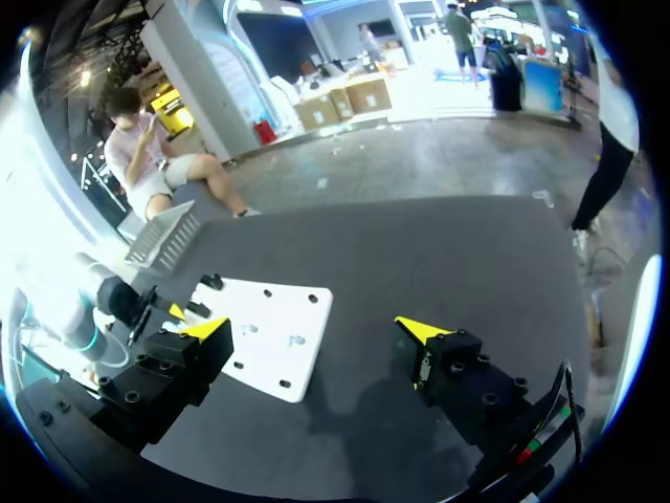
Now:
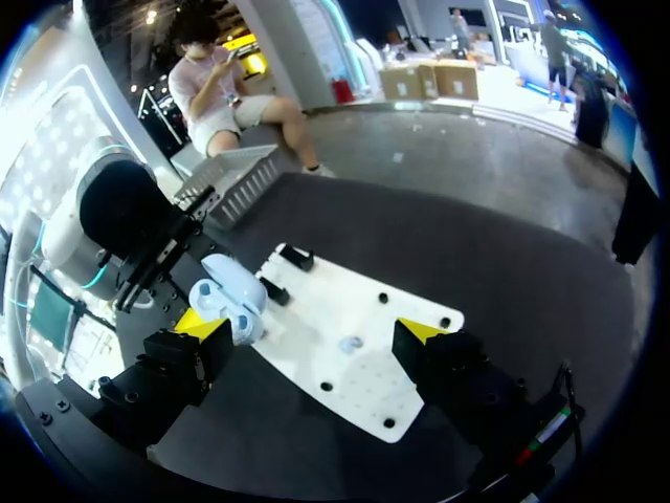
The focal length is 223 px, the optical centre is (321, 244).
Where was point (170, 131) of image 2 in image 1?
[113, 199]
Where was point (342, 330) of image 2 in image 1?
[245, 324]
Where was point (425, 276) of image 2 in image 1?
[300, 269]
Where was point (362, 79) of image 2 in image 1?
[282, 116]
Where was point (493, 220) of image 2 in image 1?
[359, 210]
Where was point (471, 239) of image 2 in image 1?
[338, 231]
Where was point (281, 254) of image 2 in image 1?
[200, 281]
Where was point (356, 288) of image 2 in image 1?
[251, 292]
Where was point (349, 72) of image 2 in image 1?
[268, 113]
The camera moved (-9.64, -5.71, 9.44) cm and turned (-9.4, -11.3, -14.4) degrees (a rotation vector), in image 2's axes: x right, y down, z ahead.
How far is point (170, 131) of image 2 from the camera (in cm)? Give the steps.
Match in image 1: (113, 199)
Lens distortion: too large to triangulate
Depth ≈ 297.1 cm
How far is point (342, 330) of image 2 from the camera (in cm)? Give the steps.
Match in image 1: (245, 324)
Lens distortion: too large to triangulate
Depth ≈ 24.5 cm
